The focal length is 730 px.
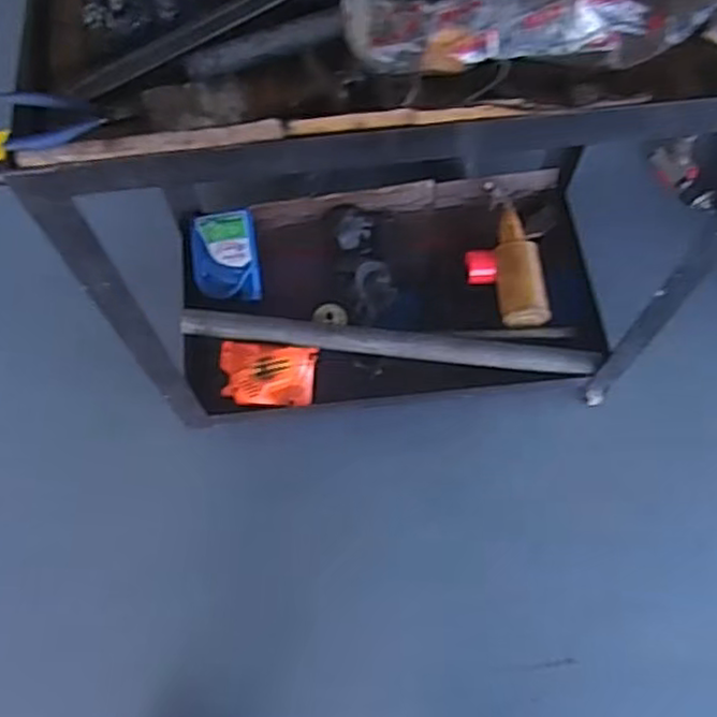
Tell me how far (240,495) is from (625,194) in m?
1.087

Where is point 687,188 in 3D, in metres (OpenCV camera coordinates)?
(0.698, -0.364, 1.575)

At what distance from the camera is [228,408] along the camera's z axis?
139.4cm

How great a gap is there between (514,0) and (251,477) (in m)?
1.045

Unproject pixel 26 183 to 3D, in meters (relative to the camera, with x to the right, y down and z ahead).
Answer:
(-0.321, -0.169, 0.678)

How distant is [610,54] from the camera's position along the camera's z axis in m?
0.734

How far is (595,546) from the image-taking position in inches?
83.51

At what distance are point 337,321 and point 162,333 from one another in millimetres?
393

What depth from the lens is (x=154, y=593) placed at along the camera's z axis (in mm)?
1486

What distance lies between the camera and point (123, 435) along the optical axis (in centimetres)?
152.2

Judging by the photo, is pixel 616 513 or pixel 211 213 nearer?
pixel 211 213

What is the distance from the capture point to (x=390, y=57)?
2.283 feet

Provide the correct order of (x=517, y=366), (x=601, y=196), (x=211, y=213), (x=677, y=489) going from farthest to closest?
(x=677, y=489) → (x=601, y=196) → (x=211, y=213) → (x=517, y=366)

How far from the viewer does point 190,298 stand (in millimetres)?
1467

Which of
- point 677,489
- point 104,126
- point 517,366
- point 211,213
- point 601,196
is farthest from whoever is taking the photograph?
point 677,489

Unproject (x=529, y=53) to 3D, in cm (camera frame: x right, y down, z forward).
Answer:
(16.4, -29.4, 69.2)

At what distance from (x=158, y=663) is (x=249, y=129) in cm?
116.2

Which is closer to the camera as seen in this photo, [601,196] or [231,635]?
[231,635]

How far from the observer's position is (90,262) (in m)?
0.811

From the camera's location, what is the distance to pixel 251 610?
1468 mm

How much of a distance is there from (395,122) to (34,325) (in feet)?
3.875

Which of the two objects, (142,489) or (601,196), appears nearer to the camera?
(142,489)

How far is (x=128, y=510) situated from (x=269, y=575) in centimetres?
32.1
